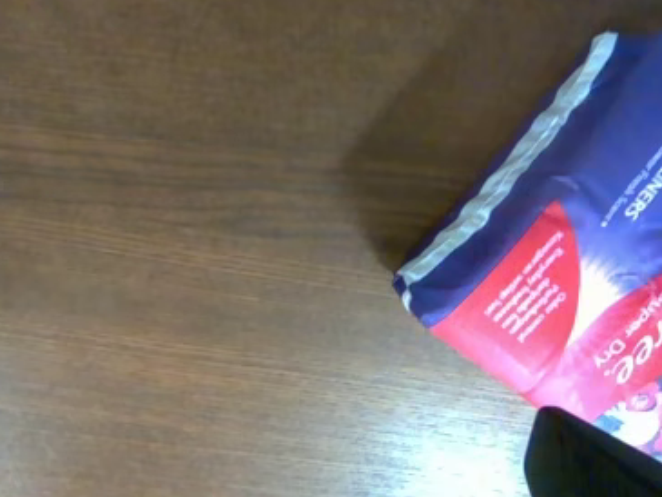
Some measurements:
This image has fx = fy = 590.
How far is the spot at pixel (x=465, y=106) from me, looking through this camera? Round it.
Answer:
Approximately 26 centimetres.
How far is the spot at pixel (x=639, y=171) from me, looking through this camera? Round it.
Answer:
Approximately 22 centimetres.
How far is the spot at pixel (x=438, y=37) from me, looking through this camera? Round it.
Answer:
Approximately 25 centimetres.
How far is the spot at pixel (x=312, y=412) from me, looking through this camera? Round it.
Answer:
Approximately 29 centimetres.
